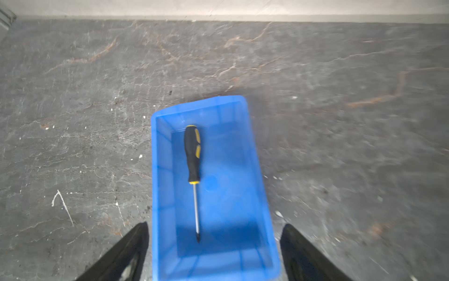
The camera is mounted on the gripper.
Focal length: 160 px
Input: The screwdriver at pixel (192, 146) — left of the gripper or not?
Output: yep
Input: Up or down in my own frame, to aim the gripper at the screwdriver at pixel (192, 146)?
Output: down
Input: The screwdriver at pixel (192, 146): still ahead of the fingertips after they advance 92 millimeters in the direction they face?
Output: yep
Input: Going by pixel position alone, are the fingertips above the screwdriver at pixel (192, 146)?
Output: nope
